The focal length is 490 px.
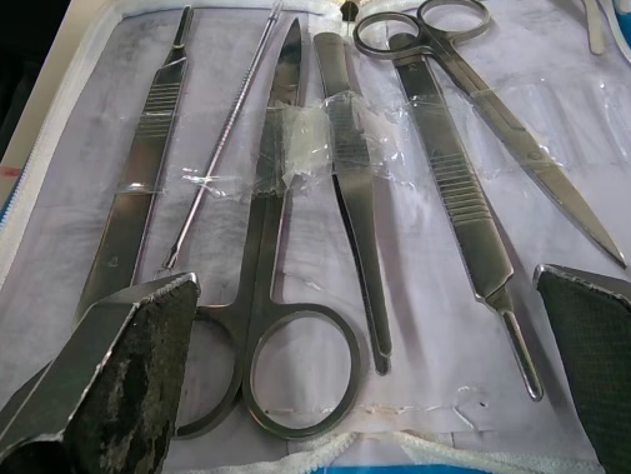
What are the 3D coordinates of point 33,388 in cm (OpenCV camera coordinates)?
(-3.5, 1.8, 5.9)

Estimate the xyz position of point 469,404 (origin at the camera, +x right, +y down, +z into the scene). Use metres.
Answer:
(0.027, 0.030, 0.085)

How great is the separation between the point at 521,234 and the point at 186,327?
7.4 centimetres

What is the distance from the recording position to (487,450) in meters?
0.08

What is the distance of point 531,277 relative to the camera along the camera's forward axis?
10.0cm

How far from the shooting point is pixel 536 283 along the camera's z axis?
9.3cm

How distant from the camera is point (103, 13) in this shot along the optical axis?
183mm

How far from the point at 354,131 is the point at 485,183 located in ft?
0.12

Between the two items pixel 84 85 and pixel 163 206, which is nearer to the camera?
pixel 163 206

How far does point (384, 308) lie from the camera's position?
0.10 metres

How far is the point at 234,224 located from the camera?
115 millimetres

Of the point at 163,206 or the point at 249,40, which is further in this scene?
the point at 249,40

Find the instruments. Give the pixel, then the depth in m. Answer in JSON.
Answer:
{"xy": [357, 199], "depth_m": 0.115}

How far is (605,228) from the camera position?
0.10 meters

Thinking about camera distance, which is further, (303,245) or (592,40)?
(592,40)

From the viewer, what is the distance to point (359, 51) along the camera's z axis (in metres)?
0.15

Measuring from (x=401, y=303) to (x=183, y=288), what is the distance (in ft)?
0.15
